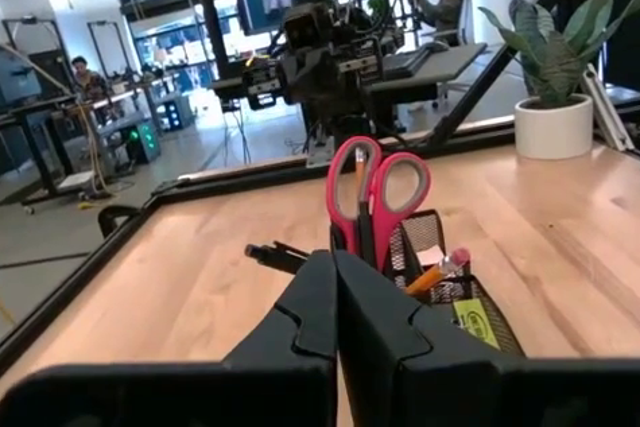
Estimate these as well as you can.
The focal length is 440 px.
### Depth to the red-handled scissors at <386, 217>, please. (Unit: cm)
29.8 cm

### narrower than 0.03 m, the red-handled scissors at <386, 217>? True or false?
false

